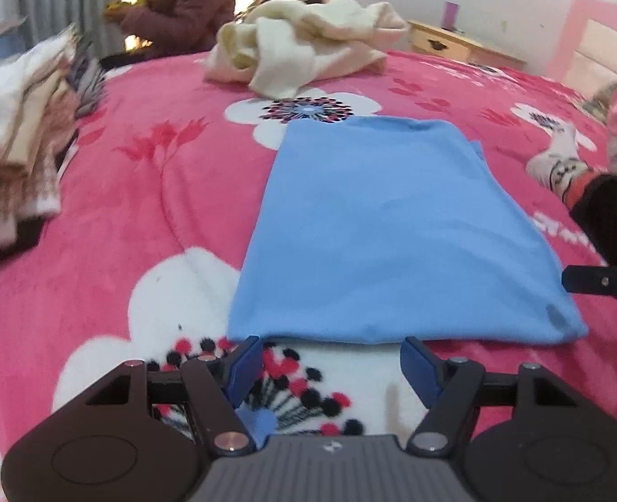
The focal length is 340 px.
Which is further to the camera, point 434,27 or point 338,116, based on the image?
point 434,27

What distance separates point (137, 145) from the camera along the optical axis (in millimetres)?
377

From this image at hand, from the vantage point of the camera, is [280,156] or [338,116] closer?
[280,156]

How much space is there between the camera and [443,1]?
1309 mm

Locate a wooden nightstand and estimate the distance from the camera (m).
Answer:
(455, 46), 1.235 m

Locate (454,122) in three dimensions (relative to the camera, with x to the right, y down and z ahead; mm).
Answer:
(236, -215, 493)

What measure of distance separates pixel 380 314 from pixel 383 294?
16mm

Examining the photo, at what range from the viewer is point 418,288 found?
0.213 metres

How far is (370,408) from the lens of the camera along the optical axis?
167mm

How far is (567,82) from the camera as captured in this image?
100.7 cm

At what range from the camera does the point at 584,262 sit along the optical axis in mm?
257

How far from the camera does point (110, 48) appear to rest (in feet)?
3.847

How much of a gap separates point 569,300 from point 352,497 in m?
0.245

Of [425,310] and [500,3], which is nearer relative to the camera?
[425,310]

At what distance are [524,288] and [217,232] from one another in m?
0.237

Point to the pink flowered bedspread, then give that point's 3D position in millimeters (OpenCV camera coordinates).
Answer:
(157, 200), at (-142, -49, 294)

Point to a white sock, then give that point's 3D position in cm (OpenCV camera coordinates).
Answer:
[559,159], at (36.4, -14.1, 38.5)

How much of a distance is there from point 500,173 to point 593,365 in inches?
10.81

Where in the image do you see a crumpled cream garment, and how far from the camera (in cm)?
[311, 46], 51.6 cm

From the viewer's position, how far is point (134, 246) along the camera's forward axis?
249 mm

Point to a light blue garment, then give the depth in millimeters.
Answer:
(383,227), 254 millimeters

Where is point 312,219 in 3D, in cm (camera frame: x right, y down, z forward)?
(0.3, -2.4, 26.2)
